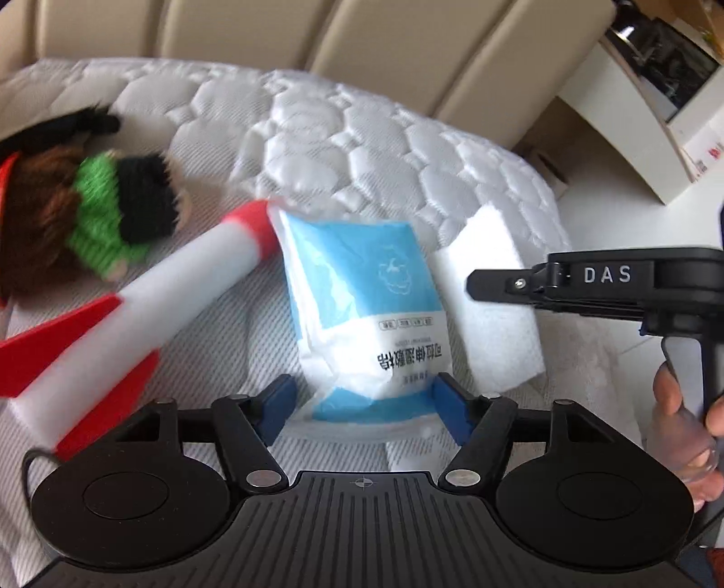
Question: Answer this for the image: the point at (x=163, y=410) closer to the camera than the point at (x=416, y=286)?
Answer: yes

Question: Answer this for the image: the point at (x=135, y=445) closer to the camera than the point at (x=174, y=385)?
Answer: yes

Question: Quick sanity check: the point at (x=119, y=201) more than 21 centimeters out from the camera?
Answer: no

